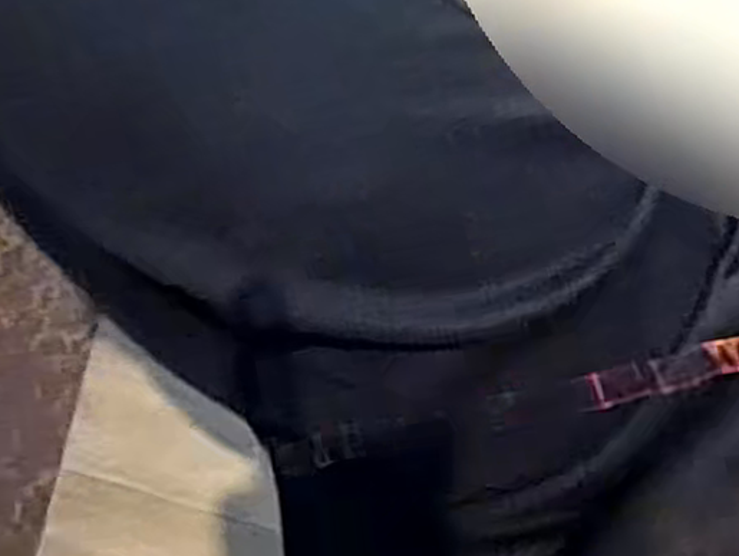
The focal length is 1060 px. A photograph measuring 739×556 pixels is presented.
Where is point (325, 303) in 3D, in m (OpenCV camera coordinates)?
(-0.013, 0.007, 0.303)

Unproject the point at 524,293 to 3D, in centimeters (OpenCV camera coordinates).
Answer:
(4.5, 0.5, 31.4)

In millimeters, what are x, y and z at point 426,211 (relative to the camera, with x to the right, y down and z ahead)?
(16, -19, 310)

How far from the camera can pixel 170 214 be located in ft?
0.96

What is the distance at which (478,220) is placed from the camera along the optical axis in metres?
0.31

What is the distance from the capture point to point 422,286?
309mm

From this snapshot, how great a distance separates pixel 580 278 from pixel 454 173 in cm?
4.9

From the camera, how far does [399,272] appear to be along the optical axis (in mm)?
309

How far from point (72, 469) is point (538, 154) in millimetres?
538

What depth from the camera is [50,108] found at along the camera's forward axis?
28.1cm

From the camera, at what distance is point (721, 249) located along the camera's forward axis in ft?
1.07

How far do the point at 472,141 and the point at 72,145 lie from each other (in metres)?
0.11

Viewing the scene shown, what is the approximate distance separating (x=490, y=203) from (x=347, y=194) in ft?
0.14

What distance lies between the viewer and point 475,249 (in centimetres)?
31.2

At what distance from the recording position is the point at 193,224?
0.29m

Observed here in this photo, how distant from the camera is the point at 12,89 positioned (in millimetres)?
276
